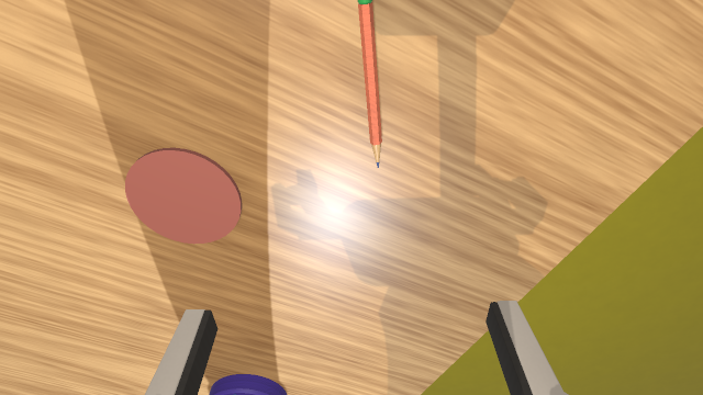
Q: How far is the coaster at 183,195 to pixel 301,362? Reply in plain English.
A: Best guess: 231 mm.
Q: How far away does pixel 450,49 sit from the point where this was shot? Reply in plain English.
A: It's about 250 mm away.
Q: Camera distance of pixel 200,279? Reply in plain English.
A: I'd estimate 363 mm.
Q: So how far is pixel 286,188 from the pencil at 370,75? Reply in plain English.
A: The distance is about 109 mm.
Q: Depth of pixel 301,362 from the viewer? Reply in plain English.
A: Looks like 432 mm.
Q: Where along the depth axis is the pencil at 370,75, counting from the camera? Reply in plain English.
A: The pencil at 370,75 sits about 251 mm away.
